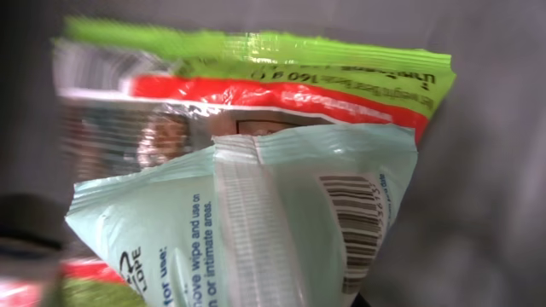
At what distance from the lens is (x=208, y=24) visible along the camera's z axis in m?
0.143
